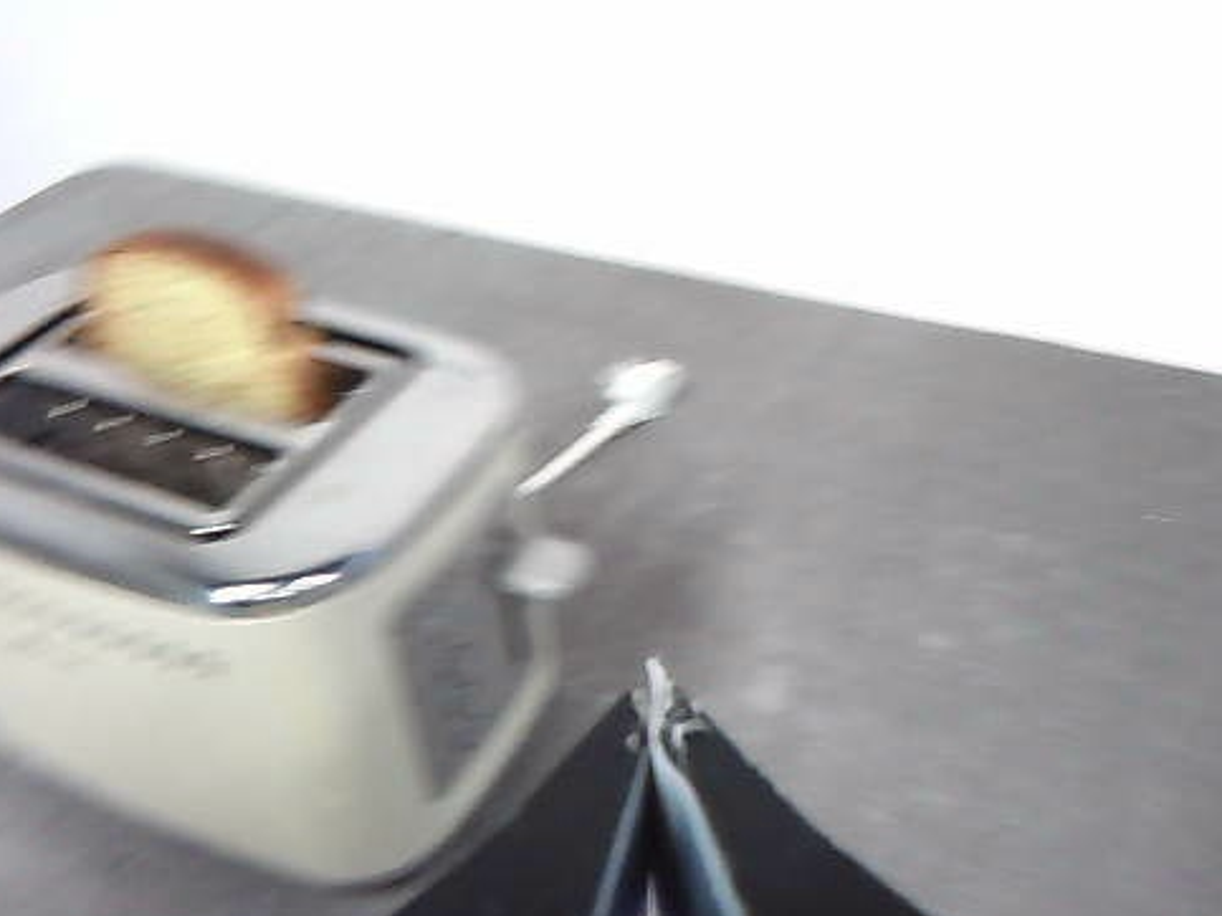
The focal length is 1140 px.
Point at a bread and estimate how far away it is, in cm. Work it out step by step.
Location: (188, 312)
Endpoints: (90, 263), (325, 381)
Span in pixels = sqrt((325 - 90)**2 + (381 - 263)**2) = 263 px
Actual span ~ 10.3 cm
Distance from the camera = focal length * actual span / span in pixels = 1140 * 10.3 / 263 = 44.6 cm
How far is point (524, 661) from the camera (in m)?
0.487
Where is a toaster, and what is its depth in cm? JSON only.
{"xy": [271, 636], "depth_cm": 36.3}
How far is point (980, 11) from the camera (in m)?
0.658
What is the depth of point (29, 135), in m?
1.108
